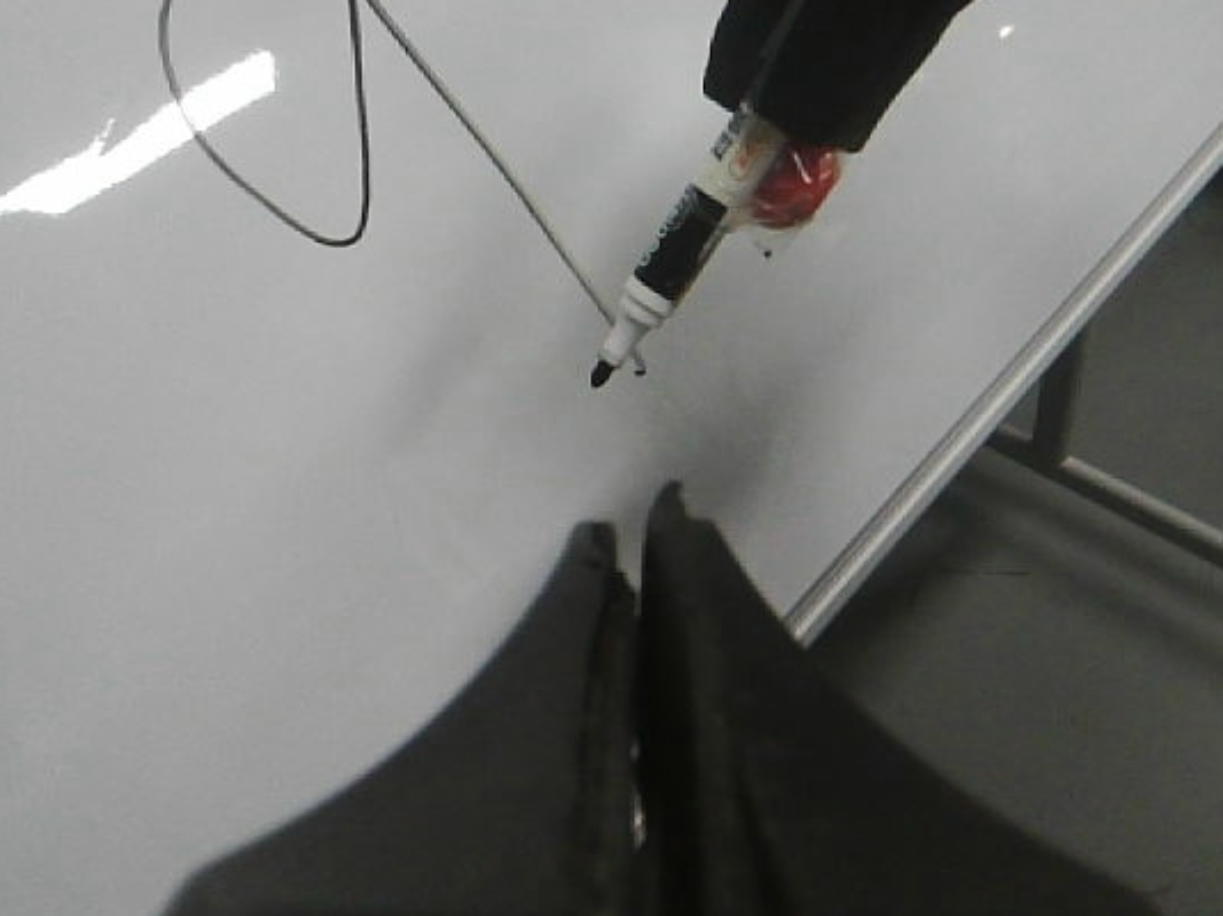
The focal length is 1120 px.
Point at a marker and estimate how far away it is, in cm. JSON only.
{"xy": [752, 143], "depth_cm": 26.3}
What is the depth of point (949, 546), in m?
1.382
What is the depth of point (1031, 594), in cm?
132.3
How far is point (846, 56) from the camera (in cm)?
25.4
